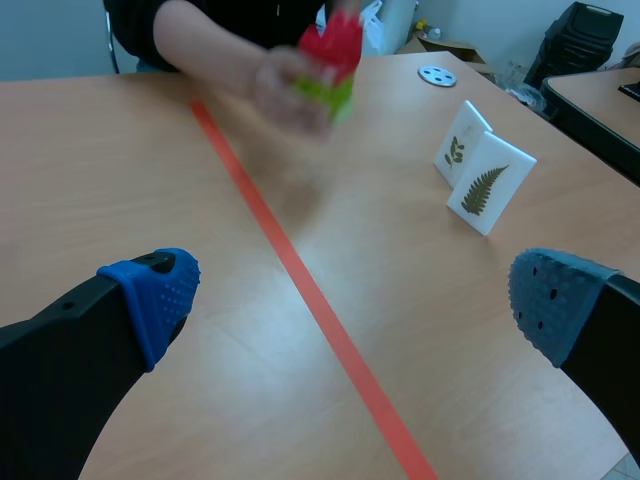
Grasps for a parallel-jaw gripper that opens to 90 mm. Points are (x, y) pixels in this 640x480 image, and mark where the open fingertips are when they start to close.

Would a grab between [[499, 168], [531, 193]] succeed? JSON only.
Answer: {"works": false, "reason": "finger_hits_object"}

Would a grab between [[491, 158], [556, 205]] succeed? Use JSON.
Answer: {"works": false, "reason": "finger_hits_object"}

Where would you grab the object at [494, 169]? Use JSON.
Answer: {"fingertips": [[465, 146], [528, 190]]}

